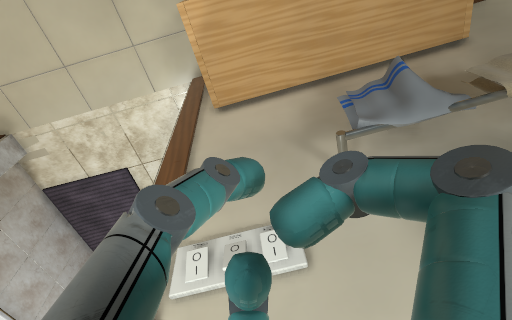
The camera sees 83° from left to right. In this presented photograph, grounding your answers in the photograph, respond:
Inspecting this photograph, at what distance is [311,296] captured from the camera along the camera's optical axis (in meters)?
0.37

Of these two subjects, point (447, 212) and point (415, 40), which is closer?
point (447, 212)

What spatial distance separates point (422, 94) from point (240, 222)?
0.40 metres

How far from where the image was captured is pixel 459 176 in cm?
6.8

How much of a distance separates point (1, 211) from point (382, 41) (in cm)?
179.0

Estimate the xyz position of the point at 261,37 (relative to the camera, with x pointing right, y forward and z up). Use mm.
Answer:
(16, 862, 365)

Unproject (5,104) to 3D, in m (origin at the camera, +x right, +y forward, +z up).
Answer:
(-1.193, 1.378, 0.264)

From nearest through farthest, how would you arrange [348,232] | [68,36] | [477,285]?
[477,285]
[348,232]
[68,36]

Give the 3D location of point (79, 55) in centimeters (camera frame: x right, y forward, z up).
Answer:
(-78.7, 129.0, 46.6)

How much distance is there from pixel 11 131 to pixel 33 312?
898 mm

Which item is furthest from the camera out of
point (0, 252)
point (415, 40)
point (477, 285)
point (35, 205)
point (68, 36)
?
point (35, 205)

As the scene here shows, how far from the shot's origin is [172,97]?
1.42m

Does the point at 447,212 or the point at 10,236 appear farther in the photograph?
the point at 10,236

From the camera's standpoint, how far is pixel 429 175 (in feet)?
0.24

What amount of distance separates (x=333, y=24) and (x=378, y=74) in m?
0.20

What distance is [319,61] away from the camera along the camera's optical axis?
0.91 metres

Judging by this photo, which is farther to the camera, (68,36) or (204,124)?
(68,36)

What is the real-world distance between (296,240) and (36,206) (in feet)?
6.36

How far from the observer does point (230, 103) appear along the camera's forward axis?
3.158 feet

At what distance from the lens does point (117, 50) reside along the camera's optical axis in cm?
129.2

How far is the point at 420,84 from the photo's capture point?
531mm

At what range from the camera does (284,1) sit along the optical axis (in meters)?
0.82

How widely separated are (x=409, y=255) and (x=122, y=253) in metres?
0.41
